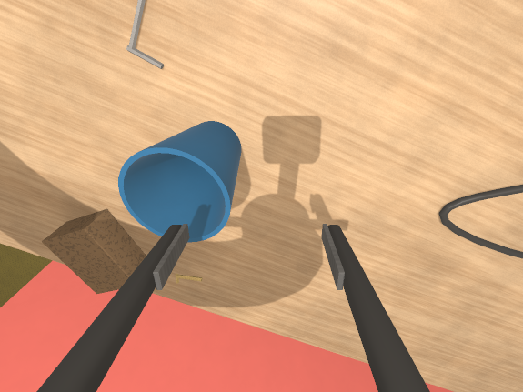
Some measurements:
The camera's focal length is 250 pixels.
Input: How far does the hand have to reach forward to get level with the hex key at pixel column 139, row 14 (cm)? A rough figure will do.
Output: 8
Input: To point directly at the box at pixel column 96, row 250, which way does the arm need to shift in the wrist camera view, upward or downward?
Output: down
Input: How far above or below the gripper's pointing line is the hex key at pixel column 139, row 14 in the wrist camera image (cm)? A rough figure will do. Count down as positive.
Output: -12
